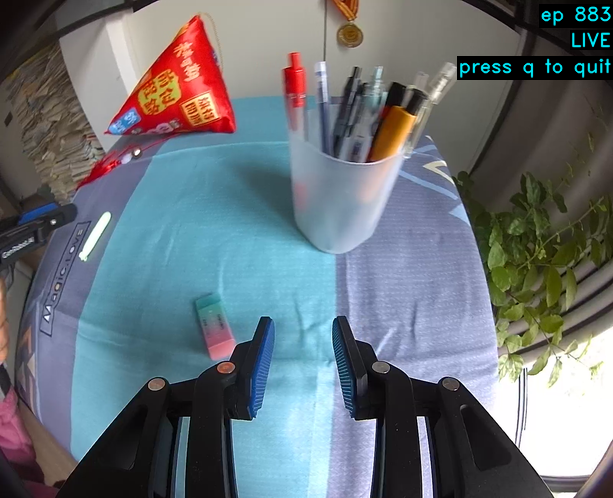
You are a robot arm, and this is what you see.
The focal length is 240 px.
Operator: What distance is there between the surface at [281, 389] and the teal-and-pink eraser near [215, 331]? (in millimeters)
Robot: About 60 millimetres
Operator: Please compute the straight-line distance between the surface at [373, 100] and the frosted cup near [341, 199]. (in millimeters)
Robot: About 77 millimetres
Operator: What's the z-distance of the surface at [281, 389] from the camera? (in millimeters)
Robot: About 141 millimetres
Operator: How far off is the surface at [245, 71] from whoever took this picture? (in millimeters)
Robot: About 447 millimetres
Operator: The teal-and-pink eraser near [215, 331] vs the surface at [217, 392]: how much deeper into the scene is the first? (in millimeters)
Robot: About 87 millimetres
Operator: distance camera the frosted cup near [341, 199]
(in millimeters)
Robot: About 138 millimetres
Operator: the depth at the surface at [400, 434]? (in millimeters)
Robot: About 46 millimetres
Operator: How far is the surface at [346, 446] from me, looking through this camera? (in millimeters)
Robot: About 121 millimetres
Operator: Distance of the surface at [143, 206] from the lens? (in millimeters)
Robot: About 226 millimetres
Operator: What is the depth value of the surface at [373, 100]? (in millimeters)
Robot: About 128 millimetres
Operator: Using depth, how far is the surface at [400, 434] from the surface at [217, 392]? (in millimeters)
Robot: About 56 millimetres
